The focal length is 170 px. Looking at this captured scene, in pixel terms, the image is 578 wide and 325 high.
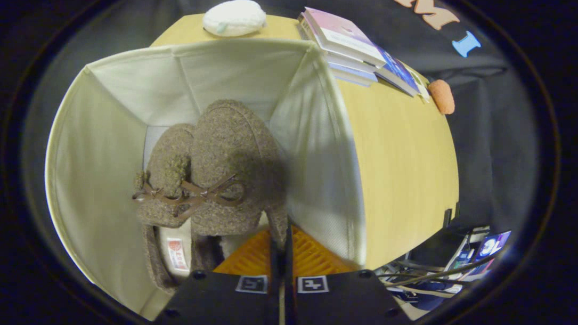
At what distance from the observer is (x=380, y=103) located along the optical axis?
36.4 centimetres

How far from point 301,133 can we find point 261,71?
68 mm

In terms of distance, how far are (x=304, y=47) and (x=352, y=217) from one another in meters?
0.13

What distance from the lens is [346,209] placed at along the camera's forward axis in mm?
88

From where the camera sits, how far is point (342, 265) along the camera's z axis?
7.8cm

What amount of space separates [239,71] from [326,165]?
106mm

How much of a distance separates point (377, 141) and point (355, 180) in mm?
285

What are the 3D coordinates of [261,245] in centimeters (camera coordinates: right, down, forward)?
(-1.9, 6.5, 10.7)

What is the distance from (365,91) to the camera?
0.36 meters

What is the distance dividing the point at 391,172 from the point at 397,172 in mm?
23

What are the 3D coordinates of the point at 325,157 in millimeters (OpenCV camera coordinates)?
(23, -3, 107)

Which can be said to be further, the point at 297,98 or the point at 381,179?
the point at 381,179

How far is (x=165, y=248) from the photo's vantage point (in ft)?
0.45

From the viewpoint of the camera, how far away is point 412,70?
1.920ft

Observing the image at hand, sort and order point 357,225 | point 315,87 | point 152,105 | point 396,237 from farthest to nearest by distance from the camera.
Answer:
point 396,237, point 152,105, point 315,87, point 357,225

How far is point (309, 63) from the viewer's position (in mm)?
108

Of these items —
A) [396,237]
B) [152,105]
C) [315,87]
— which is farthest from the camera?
[396,237]

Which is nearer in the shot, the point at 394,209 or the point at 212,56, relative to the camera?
the point at 212,56

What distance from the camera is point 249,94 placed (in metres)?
0.15

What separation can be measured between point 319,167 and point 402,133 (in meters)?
0.37

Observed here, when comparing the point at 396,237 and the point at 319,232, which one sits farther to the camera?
the point at 396,237

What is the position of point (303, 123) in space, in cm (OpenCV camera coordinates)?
(1.1, -3.5, 13.2)

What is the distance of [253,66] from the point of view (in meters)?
0.11
